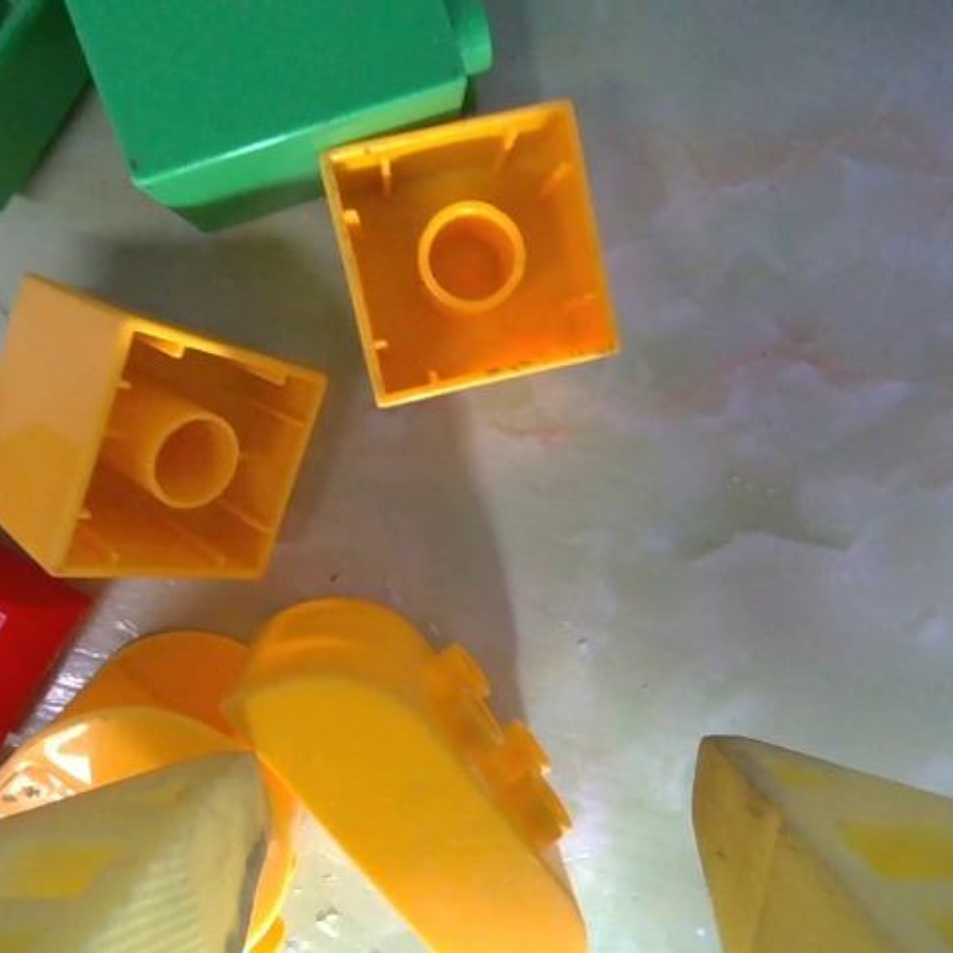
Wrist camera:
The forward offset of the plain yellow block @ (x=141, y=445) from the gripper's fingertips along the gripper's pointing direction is 0.019 m.
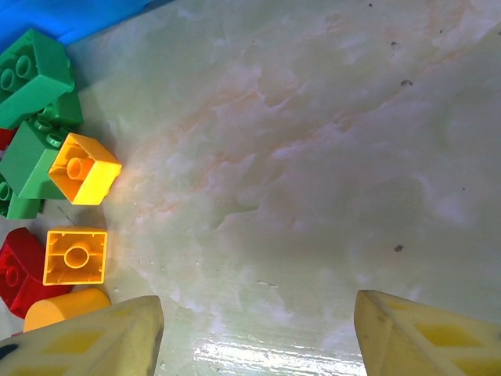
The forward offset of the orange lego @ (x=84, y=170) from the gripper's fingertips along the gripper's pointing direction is 0.101 m.
